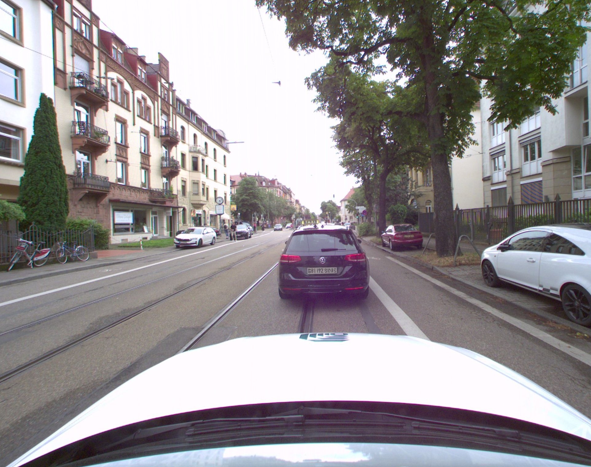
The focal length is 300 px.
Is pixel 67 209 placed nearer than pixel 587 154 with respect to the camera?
Yes

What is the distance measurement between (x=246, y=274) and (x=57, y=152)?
38.3ft

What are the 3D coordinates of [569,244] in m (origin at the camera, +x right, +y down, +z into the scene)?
(4.37, 0.17, 4.39)

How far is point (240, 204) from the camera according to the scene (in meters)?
73.8

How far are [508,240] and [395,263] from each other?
4.91 m

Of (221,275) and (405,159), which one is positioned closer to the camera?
(221,275)

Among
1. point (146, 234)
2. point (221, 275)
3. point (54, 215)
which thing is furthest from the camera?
point (146, 234)

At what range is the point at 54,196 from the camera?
14.0m

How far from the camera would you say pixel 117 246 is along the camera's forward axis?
76.6 feet

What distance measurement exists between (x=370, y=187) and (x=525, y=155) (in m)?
13.8

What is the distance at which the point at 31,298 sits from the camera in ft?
24.0

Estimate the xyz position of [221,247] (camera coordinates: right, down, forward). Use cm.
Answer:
(-508, 96, 2132)

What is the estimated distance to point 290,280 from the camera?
5.15 metres

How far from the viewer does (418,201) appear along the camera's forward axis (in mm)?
37313

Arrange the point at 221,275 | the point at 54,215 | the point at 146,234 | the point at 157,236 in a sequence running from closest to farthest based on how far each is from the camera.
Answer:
the point at 221,275, the point at 54,215, the point at 146,234, the point at 157,236

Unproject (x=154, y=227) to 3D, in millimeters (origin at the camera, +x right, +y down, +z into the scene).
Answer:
(-15203, -696, 33833)

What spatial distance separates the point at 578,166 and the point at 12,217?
2830 cm

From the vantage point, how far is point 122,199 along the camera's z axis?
27.1 metres

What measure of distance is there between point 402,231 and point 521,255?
10110mm

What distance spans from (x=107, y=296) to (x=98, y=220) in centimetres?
2055

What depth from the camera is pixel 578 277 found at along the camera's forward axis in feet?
13.5

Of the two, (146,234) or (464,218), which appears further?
(146,234)

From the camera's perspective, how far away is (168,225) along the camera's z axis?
35552mm
